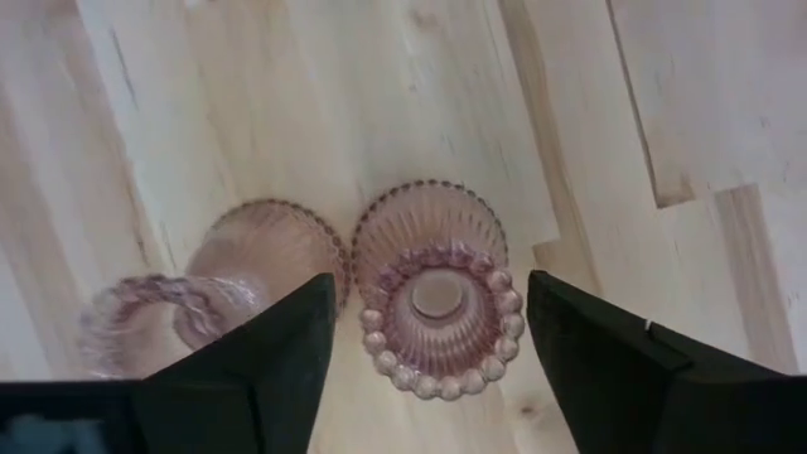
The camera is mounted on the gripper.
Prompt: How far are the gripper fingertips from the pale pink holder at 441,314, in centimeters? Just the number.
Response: 0.5

